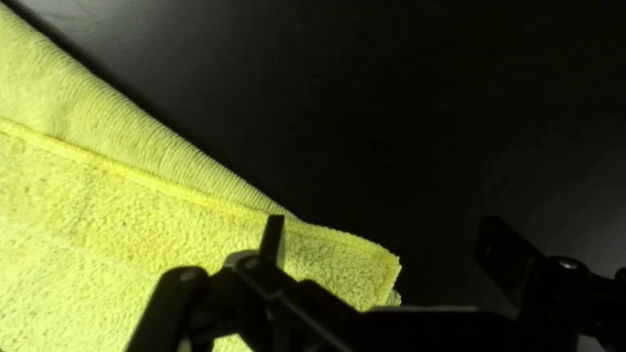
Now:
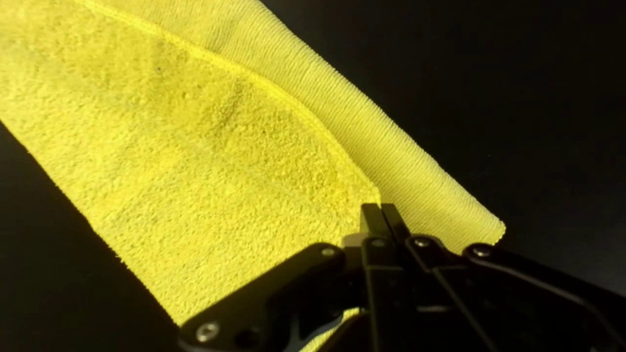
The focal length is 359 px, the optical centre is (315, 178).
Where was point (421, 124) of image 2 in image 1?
[315, 212]
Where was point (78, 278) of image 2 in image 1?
out of view
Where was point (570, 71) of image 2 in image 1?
[467, 156]
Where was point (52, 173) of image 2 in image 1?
out of view
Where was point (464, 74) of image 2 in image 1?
[355, 161]
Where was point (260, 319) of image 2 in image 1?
on the gripper
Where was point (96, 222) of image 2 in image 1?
out of view
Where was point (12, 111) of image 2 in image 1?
out of view
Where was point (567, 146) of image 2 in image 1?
[467, 230]
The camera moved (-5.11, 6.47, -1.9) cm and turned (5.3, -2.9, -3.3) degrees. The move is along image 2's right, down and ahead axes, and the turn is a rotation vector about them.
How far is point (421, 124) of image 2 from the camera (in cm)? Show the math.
Match in image 1: (315, 212)
Lens distortion: small
Without the rotation = (315, 212) rotated by (-5.3, 2.9, 3.3) degrees = (330, 246)
Parallax in y = 246 - 124 = 122 px
Pixels from centre = 246 - 178 = 68 px
Depth = (focal length × move down - pixels from centre × move ahead) / parallax = (359 × 6.47 - 68 × (-1.9)) / 122 = (2322.73 - (-129.2)) / 122 = 2451.93 / 122 = 20.1 cm
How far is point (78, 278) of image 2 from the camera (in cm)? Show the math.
Match in image 1: out of view, so can't triangulate
Estimated depth ≈ 25.0 cm
